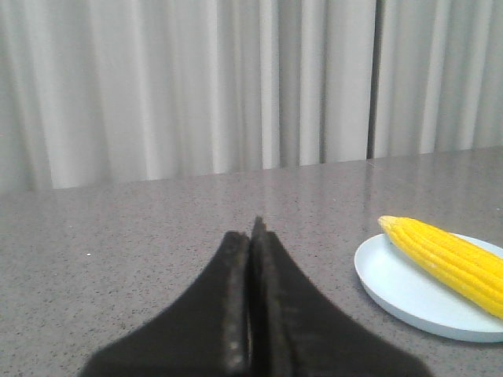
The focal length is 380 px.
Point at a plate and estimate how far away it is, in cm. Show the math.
Location: (404, 290)
Edges: (356, 251), (480, 342)
Size in the image = √((480 - 356)² + (342 - 251)²) = 154 px
True size ≈ 14.6 cm
Distance = focal length × true size / size in the image = 380 × 14.6 / 154 = 36.0 cm
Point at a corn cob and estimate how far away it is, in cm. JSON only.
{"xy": [461, 265], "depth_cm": 37.9}
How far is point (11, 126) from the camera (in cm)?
71.2
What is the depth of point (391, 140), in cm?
89.1
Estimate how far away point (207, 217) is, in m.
0.589
